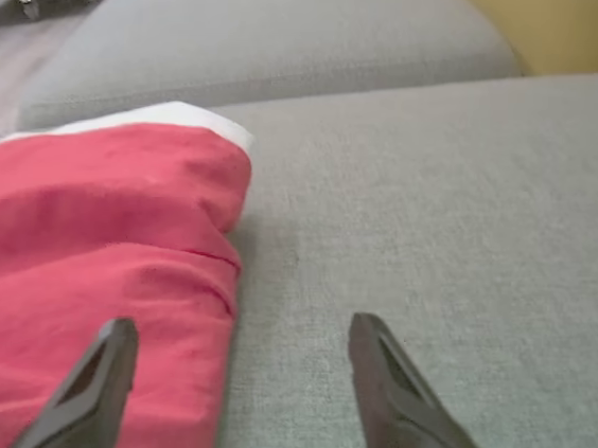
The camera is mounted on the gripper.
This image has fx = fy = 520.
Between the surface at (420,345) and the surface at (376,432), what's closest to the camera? The surface at (376,432).
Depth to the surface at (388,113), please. Approximately 339 millimetres.
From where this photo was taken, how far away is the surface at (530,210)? Approximately 242 millimetres.
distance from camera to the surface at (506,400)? Approximately 161 millimetres.
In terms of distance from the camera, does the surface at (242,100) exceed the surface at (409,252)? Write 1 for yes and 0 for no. 1
